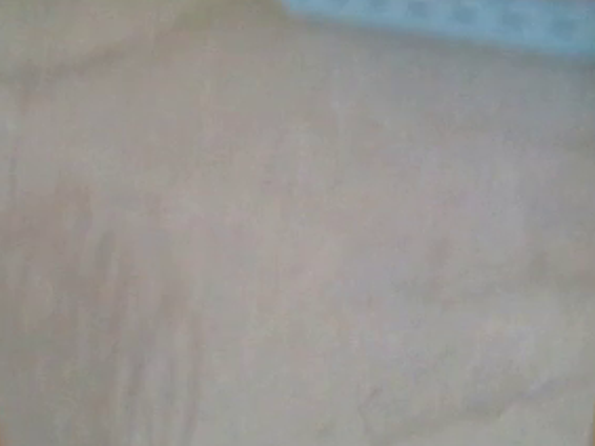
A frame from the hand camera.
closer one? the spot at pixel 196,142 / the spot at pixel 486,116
The spot at pixel 486,116.
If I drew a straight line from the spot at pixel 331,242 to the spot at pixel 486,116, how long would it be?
~0.064 m.
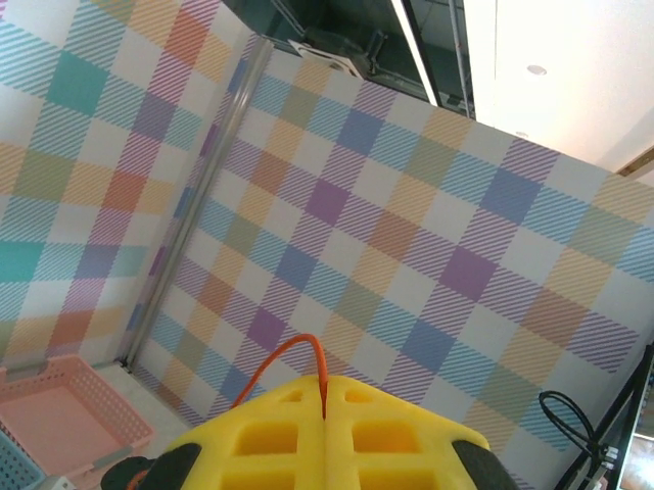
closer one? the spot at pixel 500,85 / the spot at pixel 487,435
The spot at pixel 487,435.
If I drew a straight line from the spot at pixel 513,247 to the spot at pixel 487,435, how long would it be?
~0.380 m.
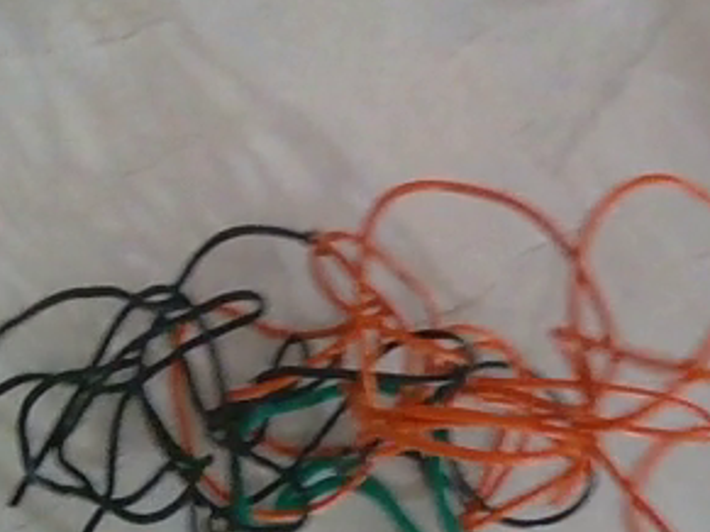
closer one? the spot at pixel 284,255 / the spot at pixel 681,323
The spot at pixel 284,255.
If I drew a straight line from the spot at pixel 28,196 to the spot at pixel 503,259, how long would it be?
~0.110 m.
